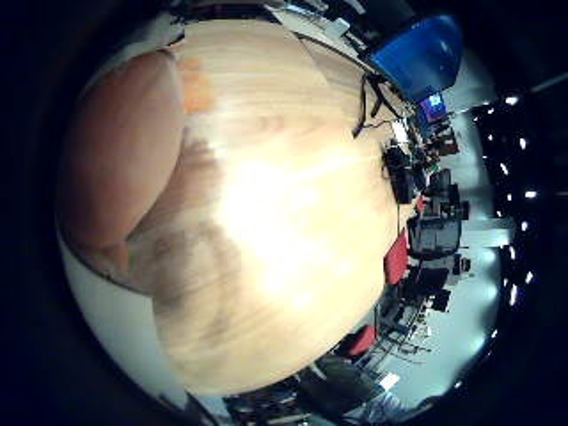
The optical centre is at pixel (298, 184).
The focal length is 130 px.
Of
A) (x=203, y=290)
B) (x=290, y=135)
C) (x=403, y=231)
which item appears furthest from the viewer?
(x=403, y=231)

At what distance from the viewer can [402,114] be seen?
0.634 meters

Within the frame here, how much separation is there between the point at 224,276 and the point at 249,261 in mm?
29

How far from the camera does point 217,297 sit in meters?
0.099

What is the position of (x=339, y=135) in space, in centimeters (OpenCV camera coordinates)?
(7.2, -9.7, 20.3)

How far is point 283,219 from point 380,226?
320 mm

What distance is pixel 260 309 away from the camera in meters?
0.117

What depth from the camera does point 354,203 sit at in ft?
0.668

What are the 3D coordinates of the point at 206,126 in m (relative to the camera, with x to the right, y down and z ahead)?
(-0.090, -0.068, 0.109)

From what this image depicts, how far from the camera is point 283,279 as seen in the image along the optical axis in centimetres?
13.5

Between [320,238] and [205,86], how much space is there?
0.235m

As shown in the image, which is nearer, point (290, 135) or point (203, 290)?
point (203, 290)

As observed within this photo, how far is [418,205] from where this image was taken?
3.765 ft

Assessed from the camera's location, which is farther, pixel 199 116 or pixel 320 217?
pixel 320 217

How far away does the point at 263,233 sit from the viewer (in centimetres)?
13.0

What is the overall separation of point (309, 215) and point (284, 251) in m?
0.050

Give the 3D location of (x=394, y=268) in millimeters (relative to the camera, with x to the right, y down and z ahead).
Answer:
(801, 598, 832)

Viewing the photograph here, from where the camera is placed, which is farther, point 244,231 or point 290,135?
point 290,135

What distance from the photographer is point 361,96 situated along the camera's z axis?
1.209ft

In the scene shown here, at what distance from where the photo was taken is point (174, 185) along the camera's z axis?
0.093 metres

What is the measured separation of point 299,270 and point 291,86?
25.4 cm

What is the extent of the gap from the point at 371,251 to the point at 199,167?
294 millimetres

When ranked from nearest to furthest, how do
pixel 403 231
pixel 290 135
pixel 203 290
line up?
pixel 203 290, pixel 290 135, pixel 403 231
